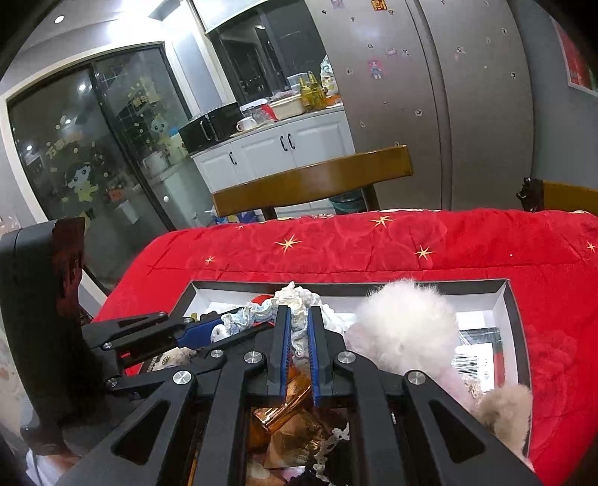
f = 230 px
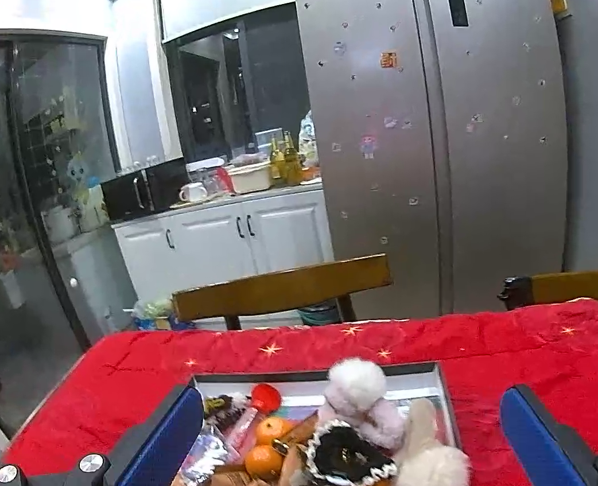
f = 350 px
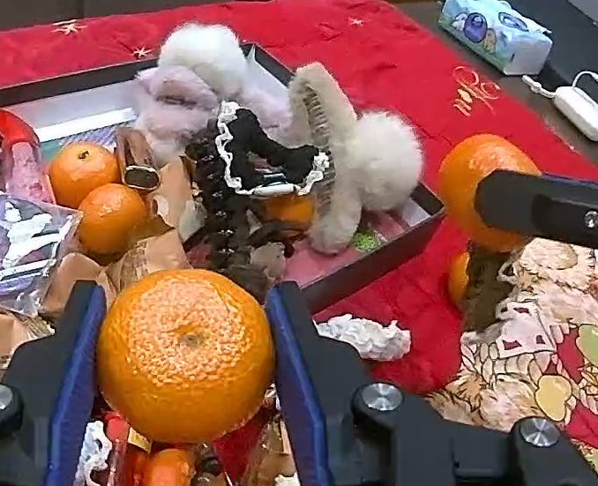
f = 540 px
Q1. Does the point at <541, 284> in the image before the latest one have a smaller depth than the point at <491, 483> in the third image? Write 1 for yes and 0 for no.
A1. 0

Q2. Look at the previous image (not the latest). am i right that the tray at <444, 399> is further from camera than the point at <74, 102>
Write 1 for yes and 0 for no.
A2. 0

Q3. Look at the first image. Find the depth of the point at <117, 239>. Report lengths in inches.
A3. 49.5 inches.

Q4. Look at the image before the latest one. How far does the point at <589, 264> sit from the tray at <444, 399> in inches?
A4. 42.6 inches.

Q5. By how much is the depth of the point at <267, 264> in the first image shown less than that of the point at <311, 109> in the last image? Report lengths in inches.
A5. 2.0 inches.

